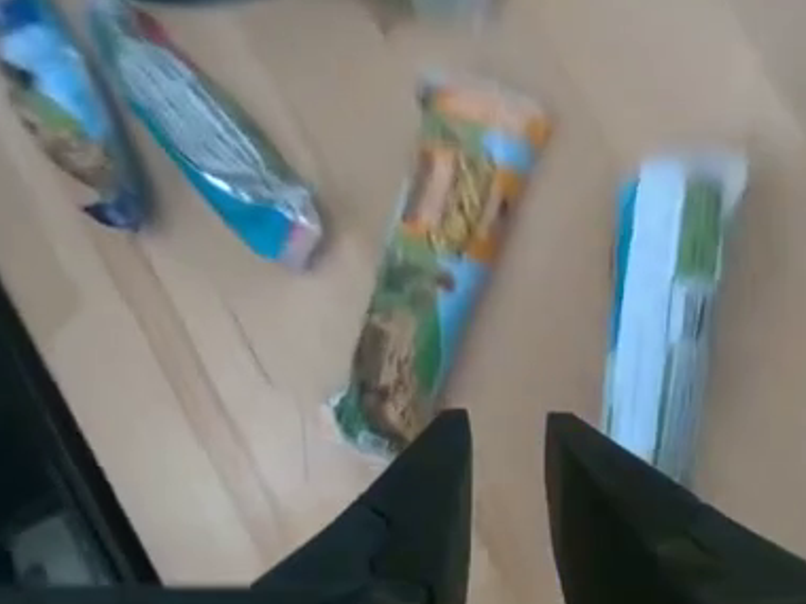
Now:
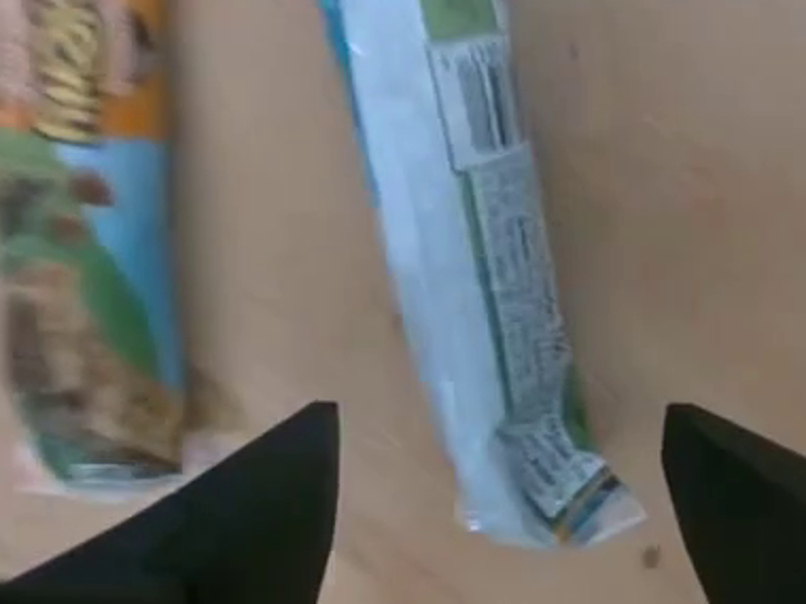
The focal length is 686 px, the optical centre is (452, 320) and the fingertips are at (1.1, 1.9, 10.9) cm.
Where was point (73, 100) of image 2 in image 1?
[456, 232]
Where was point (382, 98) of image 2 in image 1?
[638, 296]
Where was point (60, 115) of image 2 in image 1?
[446, 238]
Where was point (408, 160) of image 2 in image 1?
[641, 332]
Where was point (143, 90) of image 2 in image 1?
[491, 237]
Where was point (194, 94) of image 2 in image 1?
[510, 241]
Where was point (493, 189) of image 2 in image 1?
[683, 361]
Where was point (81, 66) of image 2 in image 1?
[468, 217]
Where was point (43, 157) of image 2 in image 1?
[428, 257]
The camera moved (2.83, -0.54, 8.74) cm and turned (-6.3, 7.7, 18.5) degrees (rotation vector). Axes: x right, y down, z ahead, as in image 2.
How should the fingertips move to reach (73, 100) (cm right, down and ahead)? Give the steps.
Match in image 1: (456, 232)
Lens distortion: small
Without the rotation = (456, 232) rotated by (6.3, -7.7, -18.5) degrees = (322, 172)
Parallax in x = 322 - 73 = 249 px
Pixels from centre = 322 - 452 = -130 px
Depth = (focal length · move right - pixels from centre · move ahead) / parallax = (686 · 2.83 - (-130) · 8.74) / 249 = (1941.38 - (-1136.2)) / 249 = 3077.58 / 249 = 12.4 cm
Right of the camera = (x - centre x) · depth / focal length = (73 - 452) · 12.4 / 686 = -6.9 cm
Down from the camera = (y - centre y) · depth / focal length = (100 - 320) · 12.4 / 686 = -4.0 cm
From the fingertips = (right, down, depth) - fingertips = (-6.9, -4.0, 12.4) - (1.1, 1.9, 10.9) = (-8.0, -5.9, 1.5) cm
Between the fingers? no
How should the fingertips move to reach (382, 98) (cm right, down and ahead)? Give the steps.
Match in image 1: (638, 296)
Lens distortion: small
Without the rotation = (638, 296) rotated by (6.3, -7.7, -18.5) degrees = (516, 180)
Parallax in x = 516 - 382 = 134 px
Pixels from centre = 516 - 452 = 64 px
Depth = (focal length · move right - pixels from centre · move ahead) / parallax = (686 · 2.83 - 64 · 8.74) / 134 = (1941.38 - 559.36) / 134 = 1382.02 / 134 = 10.3 cm
Right of the camera = (x - centre x) · depth / focal length = (382 - 452) · 10.3 / 686 = -1.1 cm
Down from the camera = (y - centre y) · depth / focal length = (98 - 320) · 10.3 / 686 = -3.3 cm
From the fingertips = (right, down, depth) - fingertips = (-1.1, -3.3, 10.3) - (1.1, 1.9, 10.9) = (-2.2, -5.2, -0.6) cm
Between the fingers? no
